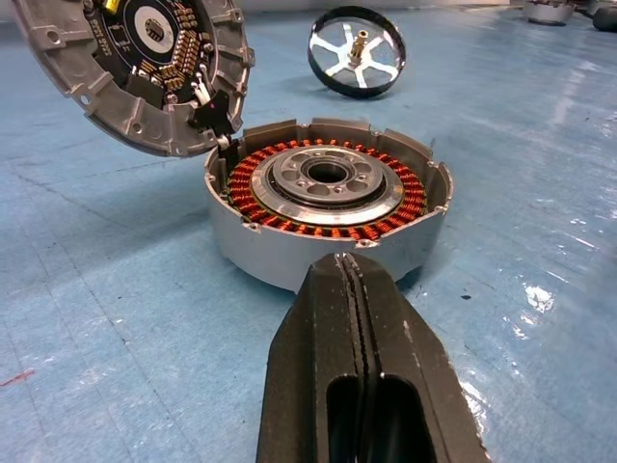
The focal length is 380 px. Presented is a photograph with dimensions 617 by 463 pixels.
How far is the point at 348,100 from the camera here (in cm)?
31.3

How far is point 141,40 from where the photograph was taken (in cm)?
13.2

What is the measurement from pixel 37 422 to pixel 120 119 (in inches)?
3.50

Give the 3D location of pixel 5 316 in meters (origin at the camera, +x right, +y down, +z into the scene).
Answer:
(-0.099, 0.027, 0.122)

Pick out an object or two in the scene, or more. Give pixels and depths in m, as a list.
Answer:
- spoked rotor (355, 62): 0.333 m

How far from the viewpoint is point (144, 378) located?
0.355 feet

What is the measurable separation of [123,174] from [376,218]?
138 millimetres

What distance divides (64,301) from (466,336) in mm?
137

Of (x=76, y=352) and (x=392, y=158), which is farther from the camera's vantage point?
(x=392, y=158)

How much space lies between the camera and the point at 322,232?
0.127 metres

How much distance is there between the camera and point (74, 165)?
0.663 ft

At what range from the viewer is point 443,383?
61 millimetres

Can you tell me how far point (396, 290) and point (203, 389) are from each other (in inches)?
2.51

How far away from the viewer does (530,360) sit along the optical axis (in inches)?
4.78

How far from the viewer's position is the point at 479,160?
23.8 centimetres

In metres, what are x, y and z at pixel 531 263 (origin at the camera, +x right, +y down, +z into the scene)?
(0.094, 0.012, 0.160)

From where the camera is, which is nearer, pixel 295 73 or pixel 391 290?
pixel 391 290

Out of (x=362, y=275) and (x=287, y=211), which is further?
(x=287, y=211)
